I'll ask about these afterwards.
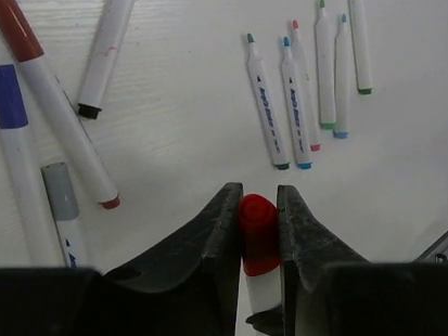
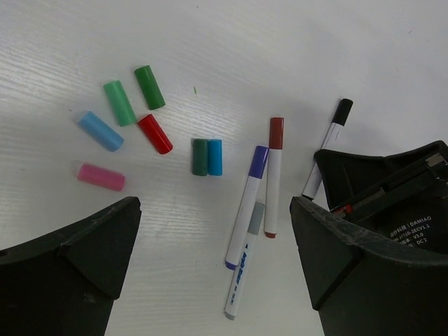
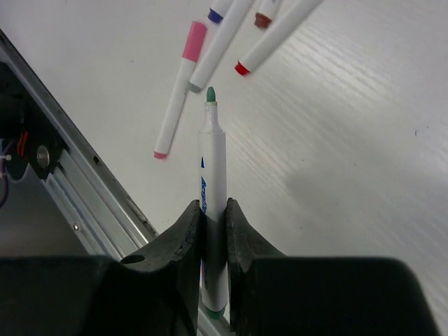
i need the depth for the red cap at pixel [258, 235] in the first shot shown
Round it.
13 cm or so.
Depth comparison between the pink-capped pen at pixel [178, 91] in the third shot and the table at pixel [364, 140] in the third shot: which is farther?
the pink-capped pen
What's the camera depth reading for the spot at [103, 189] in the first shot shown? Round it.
It's about 25 cm away.
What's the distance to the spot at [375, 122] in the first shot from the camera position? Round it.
The depth is 42 cm.
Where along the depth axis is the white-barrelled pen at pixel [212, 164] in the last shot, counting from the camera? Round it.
Maybe 11 cm.
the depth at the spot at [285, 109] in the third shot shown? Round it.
Close to 20 cm.
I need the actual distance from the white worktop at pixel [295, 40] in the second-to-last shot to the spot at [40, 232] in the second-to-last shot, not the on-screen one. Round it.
About 26 cm.
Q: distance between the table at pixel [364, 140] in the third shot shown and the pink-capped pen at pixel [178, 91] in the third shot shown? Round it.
Straight line: 15 cm.
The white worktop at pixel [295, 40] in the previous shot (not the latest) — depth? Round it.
Roughly 26 cm.
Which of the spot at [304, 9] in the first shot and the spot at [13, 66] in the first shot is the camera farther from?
The spot at [304, 9] in the first shot, by depth.
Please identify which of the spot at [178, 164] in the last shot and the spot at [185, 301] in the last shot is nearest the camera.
That's the spot at [185, 301] in the last shot.
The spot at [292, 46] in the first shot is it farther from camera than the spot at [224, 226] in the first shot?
Yes
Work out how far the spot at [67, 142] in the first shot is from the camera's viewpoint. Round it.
Close to 23 cm.
